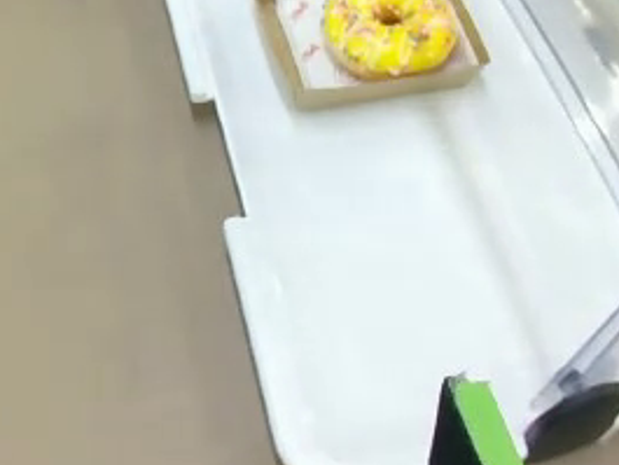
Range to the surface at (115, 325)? Relative to the camera, the surface at (115, 325) sits at a depth of 19.5 in.
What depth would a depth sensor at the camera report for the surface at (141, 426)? The estimated depth of the surface at (141, 426) from the camera is 18.3 in.
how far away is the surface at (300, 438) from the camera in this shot The surface at (300, 438) has a depth from the camera of 17.4 in.
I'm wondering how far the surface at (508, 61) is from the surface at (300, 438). The 3D distance between the surface at (300, 438) and the surface at (508, 61) comes to 12.6 in.
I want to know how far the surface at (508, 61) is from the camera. The range from the camera to the surface at (508, 61) is 23.8 in.
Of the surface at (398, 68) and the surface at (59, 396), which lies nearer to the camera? Weighing the surface at (398, 68) against the surface at (59, 396) for camera distance, the nearer is the surface at (59, 396).
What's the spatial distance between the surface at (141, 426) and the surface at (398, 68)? A straight line from the surface at (141, 426) to the surface at (398, 68) would be 11.4 in long.
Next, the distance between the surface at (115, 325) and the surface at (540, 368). The segment joining the surface at (115, 325) and the surface at (540, 368) has a length of 10.0 in.
